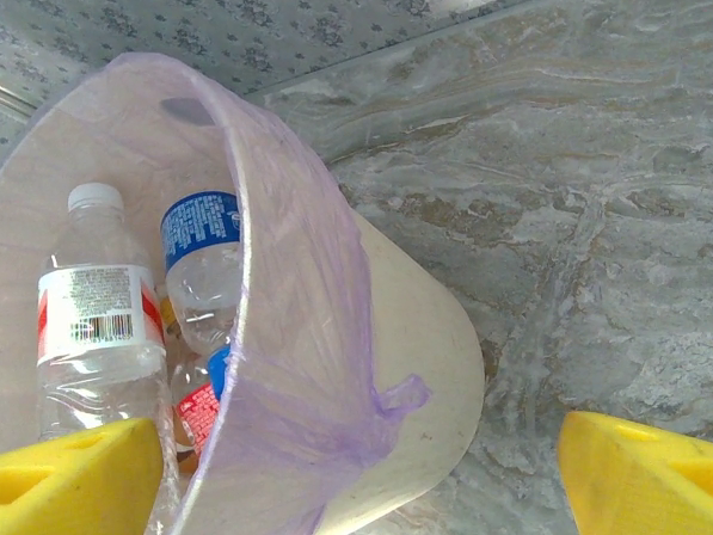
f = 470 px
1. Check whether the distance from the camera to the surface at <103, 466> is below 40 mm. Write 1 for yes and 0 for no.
0
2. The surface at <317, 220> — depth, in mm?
approximately 184 mm
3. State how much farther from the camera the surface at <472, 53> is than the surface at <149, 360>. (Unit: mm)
approximately 233 mm
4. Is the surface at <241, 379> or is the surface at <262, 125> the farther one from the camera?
the surface at <262, 125>
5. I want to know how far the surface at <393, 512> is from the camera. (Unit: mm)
approximately 398 mm
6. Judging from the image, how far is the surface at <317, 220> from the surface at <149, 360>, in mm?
approximately 134 mm
